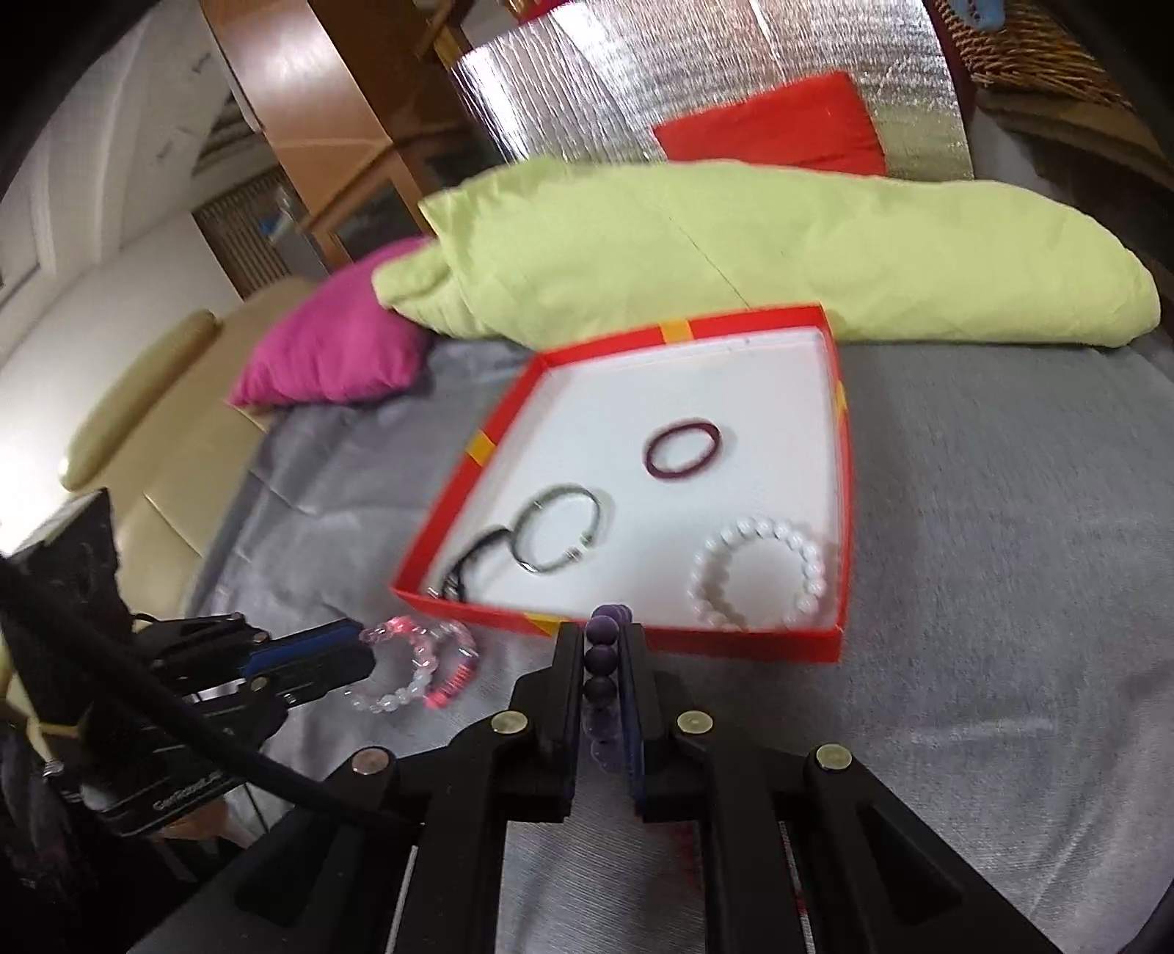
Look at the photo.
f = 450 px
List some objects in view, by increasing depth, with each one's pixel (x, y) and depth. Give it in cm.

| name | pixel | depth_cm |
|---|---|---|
| white bead bracelet | [710, 573] | 20.9 |
| dark red bracelet | [461, 638] | 25.7 |
| black bracelet | [452, 588] | 27.9 |
| red and white box | [586, 414] | 35.7 |
| yellow-green pillow | [543, 252] | 37.5 |
| magenta pillow | [340, 345] | 55.5 |

